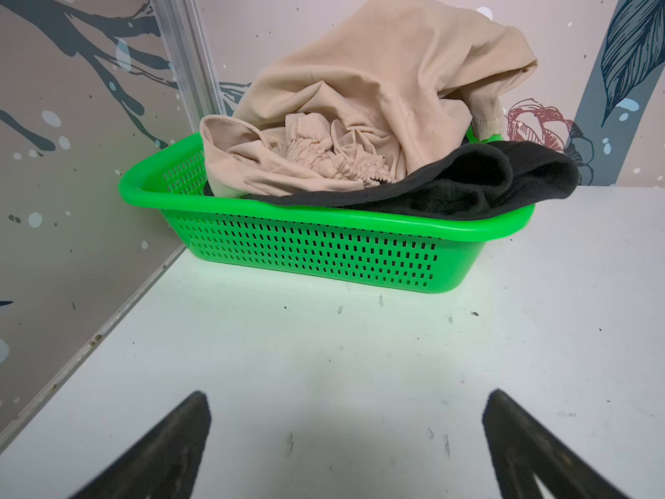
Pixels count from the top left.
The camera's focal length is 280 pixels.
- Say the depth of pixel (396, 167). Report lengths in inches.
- 10.3 inches.
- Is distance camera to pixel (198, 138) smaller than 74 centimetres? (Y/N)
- Y.
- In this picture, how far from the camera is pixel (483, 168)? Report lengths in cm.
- 17.5 centimetres.
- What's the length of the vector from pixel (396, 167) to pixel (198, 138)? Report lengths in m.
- 0.260 metres.
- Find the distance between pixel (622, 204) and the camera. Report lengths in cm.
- 36.1 centimetres.
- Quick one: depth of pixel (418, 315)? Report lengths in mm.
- 251 millimetres.
